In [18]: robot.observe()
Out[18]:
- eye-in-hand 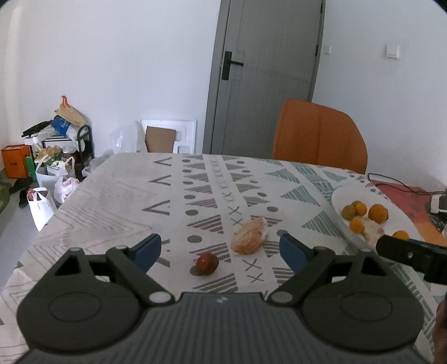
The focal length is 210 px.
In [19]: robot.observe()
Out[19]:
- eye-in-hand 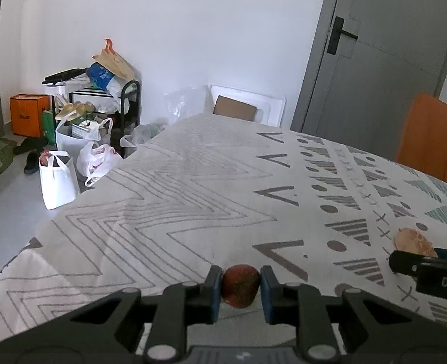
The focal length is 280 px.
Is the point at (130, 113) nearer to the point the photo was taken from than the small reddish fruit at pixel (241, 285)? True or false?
False
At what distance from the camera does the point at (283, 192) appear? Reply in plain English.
Estimated at 0.28 m.
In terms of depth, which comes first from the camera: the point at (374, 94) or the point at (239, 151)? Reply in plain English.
The point at (239, 151), by the look of it.
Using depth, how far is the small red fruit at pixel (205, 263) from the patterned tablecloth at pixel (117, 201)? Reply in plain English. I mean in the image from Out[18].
Roughly 0.19 m.
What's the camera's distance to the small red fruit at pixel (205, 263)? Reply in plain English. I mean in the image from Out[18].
I'd estimate 0.21 m.
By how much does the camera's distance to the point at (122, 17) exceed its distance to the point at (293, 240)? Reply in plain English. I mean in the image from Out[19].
Around 1.28 m deeper.
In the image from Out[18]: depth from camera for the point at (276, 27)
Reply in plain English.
Maybe 1.28 m.
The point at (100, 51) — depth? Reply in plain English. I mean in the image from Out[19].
Approximately 1.63 m.
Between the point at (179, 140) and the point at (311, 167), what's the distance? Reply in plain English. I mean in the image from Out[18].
Approximately 1.32 m.
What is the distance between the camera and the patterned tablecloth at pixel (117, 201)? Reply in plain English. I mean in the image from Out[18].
I'd estimate 0.30 m.
